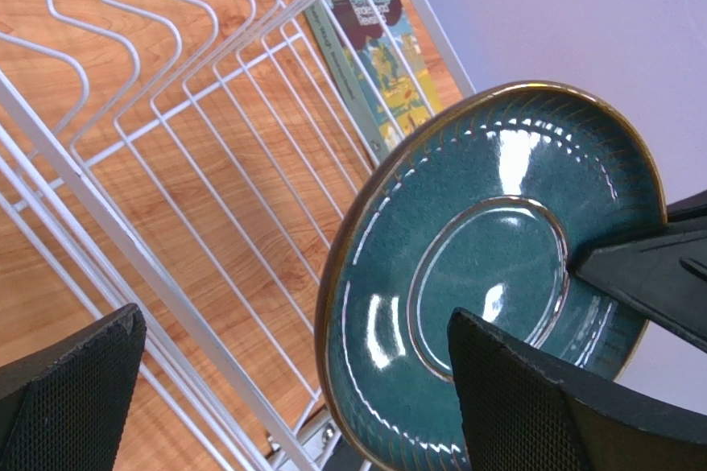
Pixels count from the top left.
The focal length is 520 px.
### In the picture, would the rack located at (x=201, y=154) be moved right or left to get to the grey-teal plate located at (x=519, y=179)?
Right

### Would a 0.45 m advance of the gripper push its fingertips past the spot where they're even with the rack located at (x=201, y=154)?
Yes

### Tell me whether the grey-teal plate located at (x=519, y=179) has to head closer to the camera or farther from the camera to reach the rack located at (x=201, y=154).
Farther

